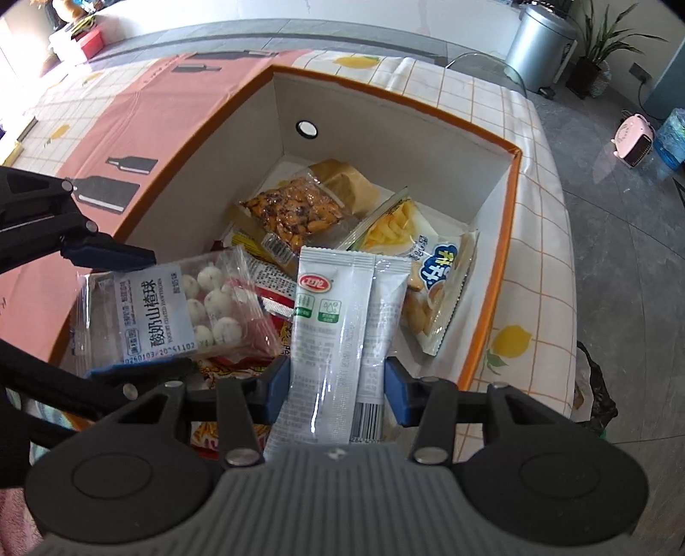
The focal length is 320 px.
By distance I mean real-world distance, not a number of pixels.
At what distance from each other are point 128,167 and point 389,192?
325mm

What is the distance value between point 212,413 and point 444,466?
6.2 centimetres

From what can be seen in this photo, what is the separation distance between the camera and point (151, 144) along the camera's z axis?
0.338 m

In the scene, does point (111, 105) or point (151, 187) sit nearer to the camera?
point (151, 187)

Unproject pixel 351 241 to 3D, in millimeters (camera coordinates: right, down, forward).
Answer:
(11, -38, 262)

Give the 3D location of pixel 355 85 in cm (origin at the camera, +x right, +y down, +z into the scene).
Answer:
(1.4, -15.7, 21.3)

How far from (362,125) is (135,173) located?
280 mm

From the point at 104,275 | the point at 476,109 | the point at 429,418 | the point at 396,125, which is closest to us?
the point at 429,418

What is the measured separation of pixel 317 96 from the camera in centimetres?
23.7

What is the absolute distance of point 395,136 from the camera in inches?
9.61

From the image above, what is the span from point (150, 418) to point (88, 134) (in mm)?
536

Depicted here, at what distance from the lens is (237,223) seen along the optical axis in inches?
10.70

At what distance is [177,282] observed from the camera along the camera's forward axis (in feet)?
0.518

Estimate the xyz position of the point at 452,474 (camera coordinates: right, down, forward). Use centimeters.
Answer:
(2.2, 3.5, 5.0)

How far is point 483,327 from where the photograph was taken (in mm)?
152

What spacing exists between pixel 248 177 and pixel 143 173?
16.1 cm

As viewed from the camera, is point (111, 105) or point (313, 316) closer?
point (313, 316)

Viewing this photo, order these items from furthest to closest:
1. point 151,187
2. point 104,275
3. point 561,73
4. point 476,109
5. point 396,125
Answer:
point 561,73
point 476,109
point 396,125
point 151,187
point 104,275

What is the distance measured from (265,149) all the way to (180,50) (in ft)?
5.058

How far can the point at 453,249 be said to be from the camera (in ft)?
0.721

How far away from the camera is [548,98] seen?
1072 mm

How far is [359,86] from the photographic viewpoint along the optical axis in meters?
0.212

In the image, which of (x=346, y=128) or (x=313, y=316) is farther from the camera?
(x=346, y=128)
